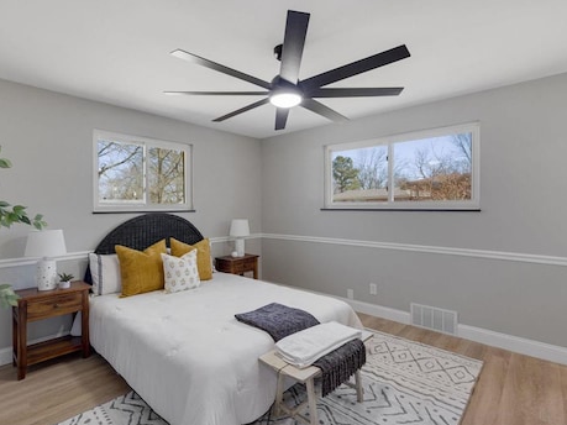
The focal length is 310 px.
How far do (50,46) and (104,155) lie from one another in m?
1.38

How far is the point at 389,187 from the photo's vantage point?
12.7 feet

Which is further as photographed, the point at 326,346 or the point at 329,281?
the point at 329,281

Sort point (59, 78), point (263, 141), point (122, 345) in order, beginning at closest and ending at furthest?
1. point (122, 345)
2. point (59, 78)
3. point (263, 141)

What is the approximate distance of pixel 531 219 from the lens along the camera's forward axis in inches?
116

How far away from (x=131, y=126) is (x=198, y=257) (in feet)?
5.66

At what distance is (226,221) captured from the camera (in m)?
4.64

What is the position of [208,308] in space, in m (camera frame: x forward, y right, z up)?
(2.57, -0.64, -0.81)

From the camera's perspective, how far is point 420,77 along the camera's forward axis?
110 inches

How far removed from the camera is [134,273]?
2959 millimetres

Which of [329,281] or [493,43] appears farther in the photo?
[329,281]

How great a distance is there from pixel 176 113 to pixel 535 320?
434 centimetres

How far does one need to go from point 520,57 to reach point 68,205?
4244mm

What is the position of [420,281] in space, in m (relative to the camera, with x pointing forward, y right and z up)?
(3.58, 1.57, -0.79)

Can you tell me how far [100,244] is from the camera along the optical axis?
326 cm

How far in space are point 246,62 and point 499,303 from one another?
3283 mm

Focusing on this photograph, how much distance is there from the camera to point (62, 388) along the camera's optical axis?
231 cm

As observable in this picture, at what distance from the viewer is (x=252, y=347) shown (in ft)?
6.30

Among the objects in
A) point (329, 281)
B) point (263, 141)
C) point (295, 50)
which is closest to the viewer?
point (295, 50)

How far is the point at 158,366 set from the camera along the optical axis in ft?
6.19

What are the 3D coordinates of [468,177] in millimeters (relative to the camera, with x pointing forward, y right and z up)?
(3334, 1972, 375)

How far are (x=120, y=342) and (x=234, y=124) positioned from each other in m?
2.98
